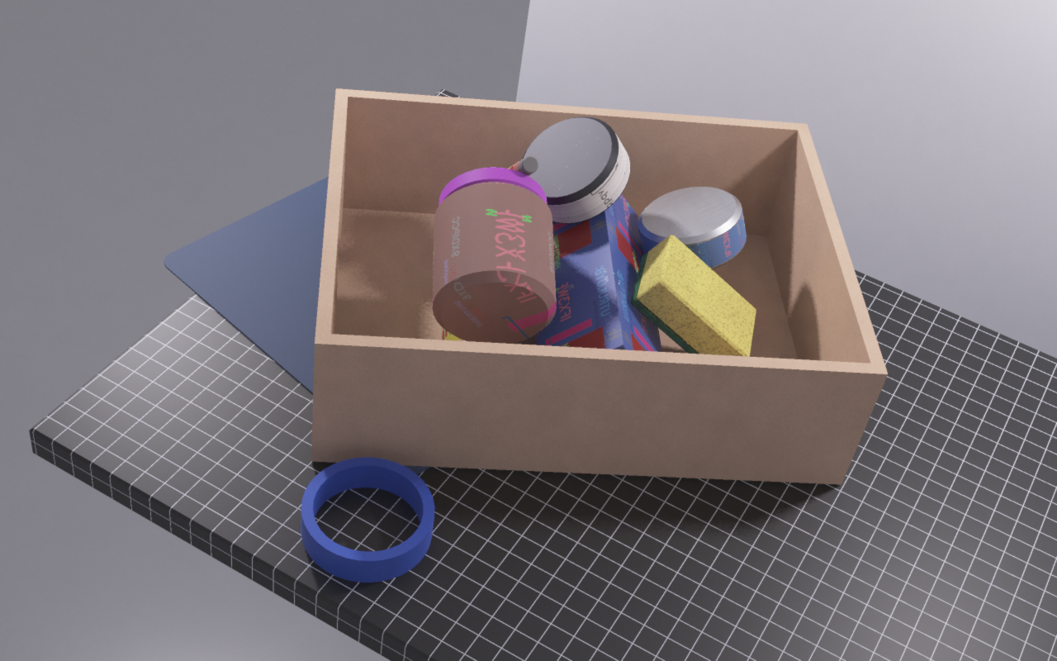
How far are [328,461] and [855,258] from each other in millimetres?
703

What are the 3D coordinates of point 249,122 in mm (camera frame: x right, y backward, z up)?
(-509, -2611, 379)

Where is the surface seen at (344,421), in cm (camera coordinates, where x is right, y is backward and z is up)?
(-13.0, -101.3, -6.5)

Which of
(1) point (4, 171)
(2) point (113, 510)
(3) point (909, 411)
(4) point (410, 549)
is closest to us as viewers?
(4) point (410, 549)

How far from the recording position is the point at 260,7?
114.02 inches

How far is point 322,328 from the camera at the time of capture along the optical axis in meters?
0.970

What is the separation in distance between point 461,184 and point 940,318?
1.512 ft

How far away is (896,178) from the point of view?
143.3 cm

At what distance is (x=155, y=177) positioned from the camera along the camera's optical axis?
246.6 cm

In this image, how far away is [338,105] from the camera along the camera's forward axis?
115.8 cm

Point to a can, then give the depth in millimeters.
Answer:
(580,168), 1114 millimeters

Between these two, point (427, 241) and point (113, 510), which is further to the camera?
point (113, 510)

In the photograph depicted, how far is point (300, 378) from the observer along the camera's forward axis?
1098 millimetres

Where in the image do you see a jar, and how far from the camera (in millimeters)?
(493, 257), 1005 millimeters

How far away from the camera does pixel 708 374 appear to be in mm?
998

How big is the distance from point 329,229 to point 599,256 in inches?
8.15

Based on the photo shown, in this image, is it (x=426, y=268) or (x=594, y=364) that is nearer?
(x=594, y=364)

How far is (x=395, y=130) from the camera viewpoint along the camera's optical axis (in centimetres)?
119.4

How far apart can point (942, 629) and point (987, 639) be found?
0.032 metres
